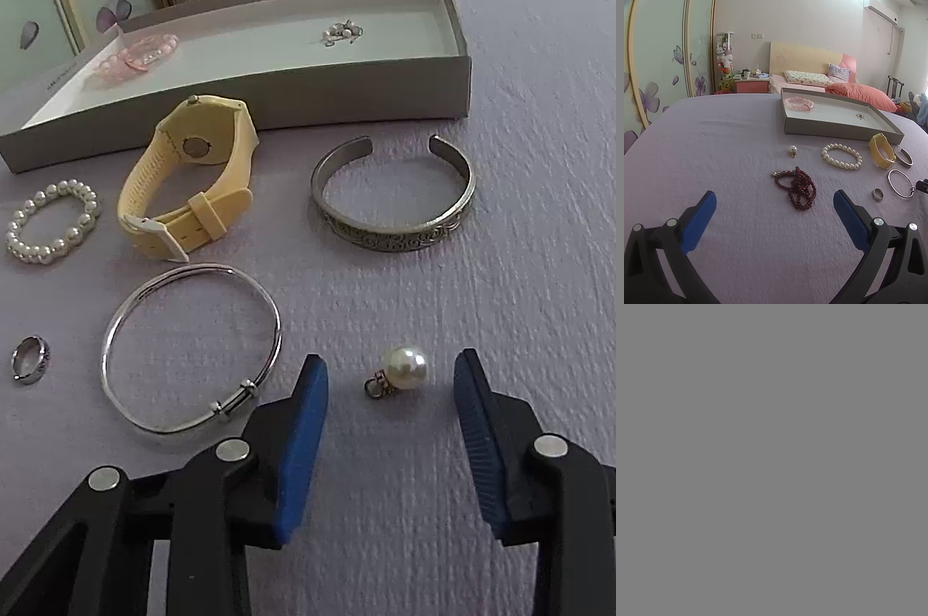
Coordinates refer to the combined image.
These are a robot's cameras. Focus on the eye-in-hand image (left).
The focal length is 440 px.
Between the carved cuff seen at (393, 197) and the grey tray seen at (346, 98), the distance is 62 millimeters.
Comparing the pearl pendant seen at (402, 370) with the carved cuff seen at (393, 197), the object at greater depth is the carved cuff.
Between the pearl pendant seen at (402, 370) and the yellow watch seen at (188, 180), the distance is 147 millimeters.
The spot at pixel (218, 327) and the spot at pixel (539, 77) sit about 225 millimeters from each other.
A string stretched from the spot at pixel (511, 606) to the spot at pixel (424, 423) would measure 59 millimeters.
Along the camera's viewing axis, the yellow watch seen at (188, 180) is 210 millimeters out.
The range from the camera to the grey tray seen at (346, 98) is 194 millimeters.
The distance between the lens and the spot at pixel (511, 606) is 85 millimeters.
